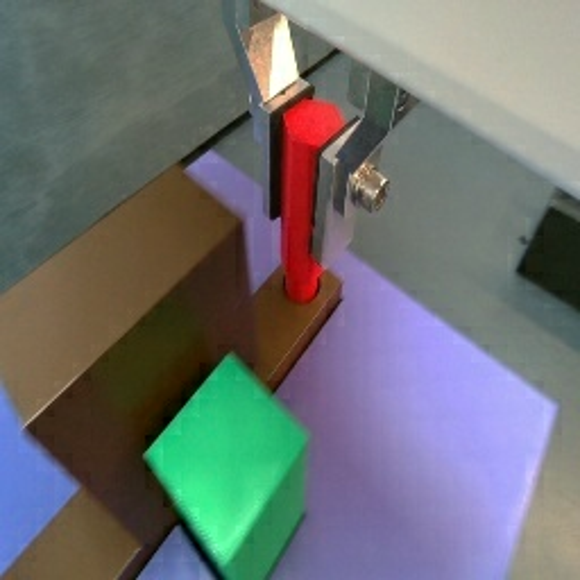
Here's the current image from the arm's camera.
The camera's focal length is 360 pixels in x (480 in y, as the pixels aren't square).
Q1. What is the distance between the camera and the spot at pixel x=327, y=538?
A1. Estimated at 12.9 cm.

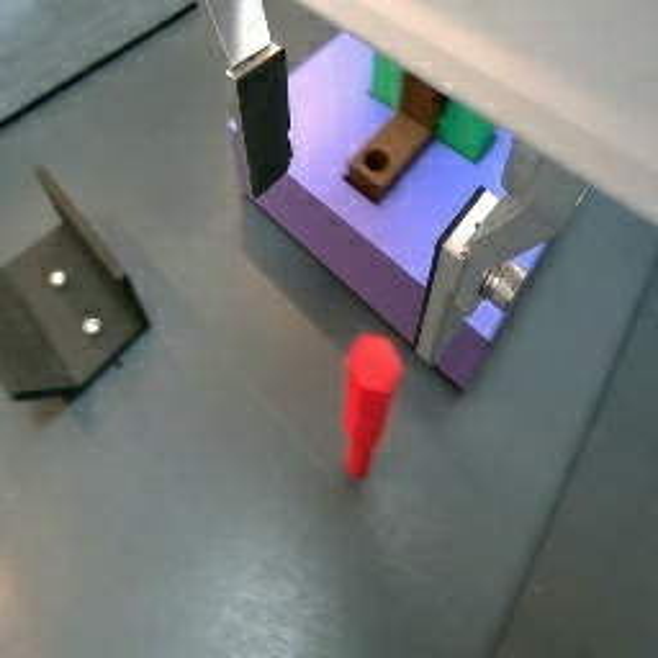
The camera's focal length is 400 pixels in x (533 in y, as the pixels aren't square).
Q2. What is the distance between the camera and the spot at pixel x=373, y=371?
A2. Estimated at 17.2 cm.

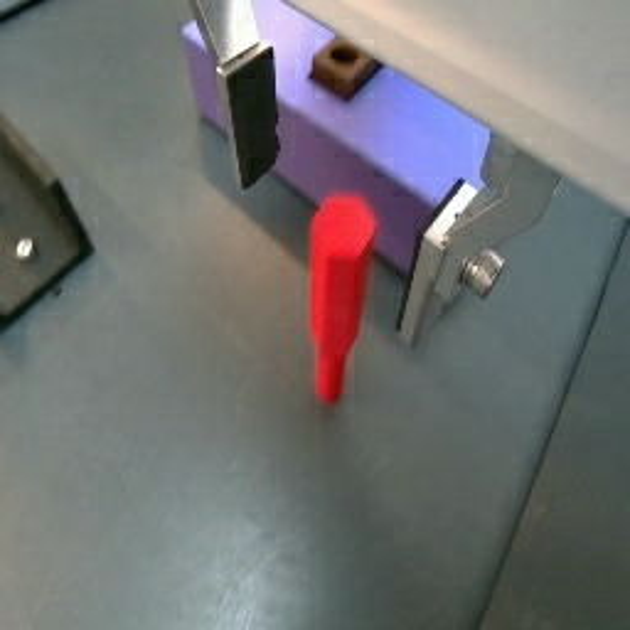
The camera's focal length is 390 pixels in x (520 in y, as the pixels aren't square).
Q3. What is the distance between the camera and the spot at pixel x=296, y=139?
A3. Estimated at 24.8 cm.

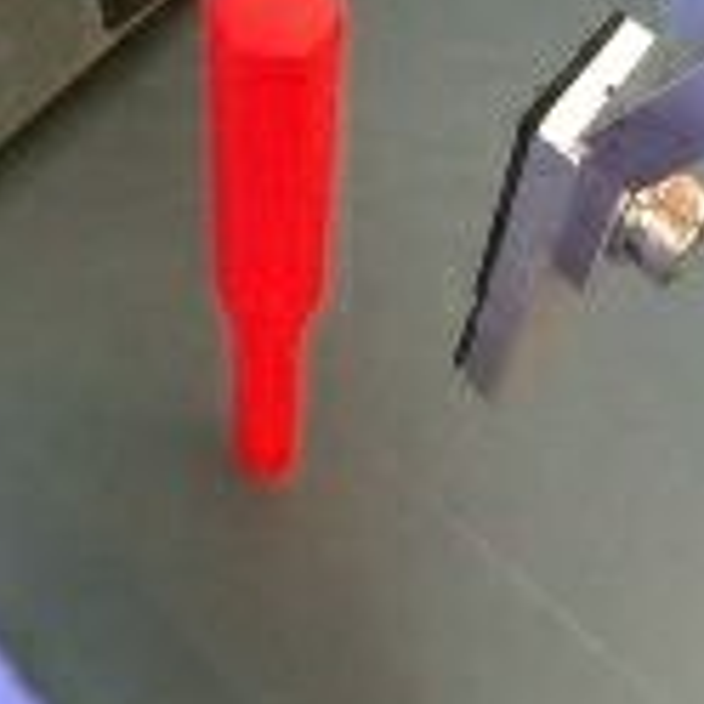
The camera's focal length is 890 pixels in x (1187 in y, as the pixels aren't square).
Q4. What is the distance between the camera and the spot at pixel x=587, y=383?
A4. Estimated at 23.7 cm.

